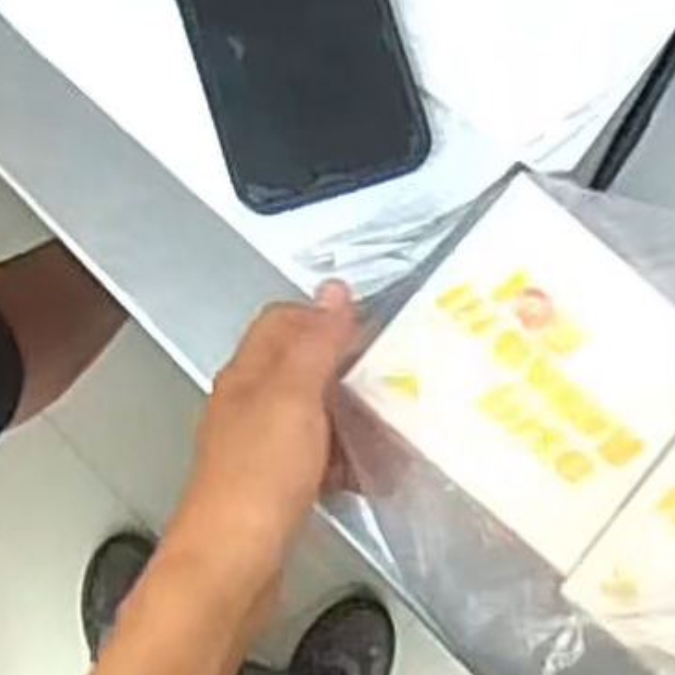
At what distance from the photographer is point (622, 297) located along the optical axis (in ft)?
1.55

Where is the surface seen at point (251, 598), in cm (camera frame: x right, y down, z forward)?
(-2.7, 8.2, 39.9)

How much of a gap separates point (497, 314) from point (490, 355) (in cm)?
1.6

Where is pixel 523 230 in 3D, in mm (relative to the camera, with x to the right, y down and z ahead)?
(70, -40, 480)

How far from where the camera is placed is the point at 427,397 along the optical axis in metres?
0.46

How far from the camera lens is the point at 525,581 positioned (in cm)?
50.0

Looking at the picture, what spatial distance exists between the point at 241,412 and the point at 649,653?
0.573 ft

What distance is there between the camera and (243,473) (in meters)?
0.41

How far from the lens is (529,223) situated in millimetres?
481

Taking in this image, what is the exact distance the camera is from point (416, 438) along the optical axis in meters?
0.46

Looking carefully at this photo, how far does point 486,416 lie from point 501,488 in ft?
0.09

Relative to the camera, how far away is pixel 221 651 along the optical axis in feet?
1.28

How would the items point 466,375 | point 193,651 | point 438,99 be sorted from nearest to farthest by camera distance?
point 193,651 → point 466,375 → point 438,99

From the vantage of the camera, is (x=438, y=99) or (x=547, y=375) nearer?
(x=547, y=375)

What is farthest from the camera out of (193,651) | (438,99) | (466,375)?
(438,99)

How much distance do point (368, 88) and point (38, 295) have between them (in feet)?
1.11

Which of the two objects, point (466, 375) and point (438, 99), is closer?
point (466, 375)

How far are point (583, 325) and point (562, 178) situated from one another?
0.226 ft

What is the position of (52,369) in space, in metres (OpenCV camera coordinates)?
(-0.173, 0.020, 0.776)

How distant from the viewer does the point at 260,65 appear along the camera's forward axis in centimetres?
50.1

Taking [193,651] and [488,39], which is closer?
[193,651]

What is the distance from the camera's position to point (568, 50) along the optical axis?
0.52m

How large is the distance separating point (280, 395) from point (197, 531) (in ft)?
0.18
